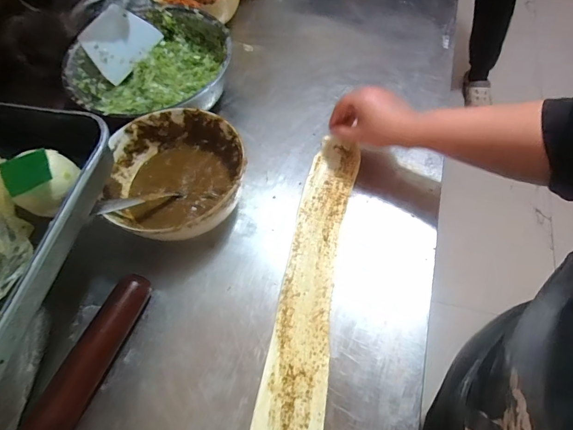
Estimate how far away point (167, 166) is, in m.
0.43
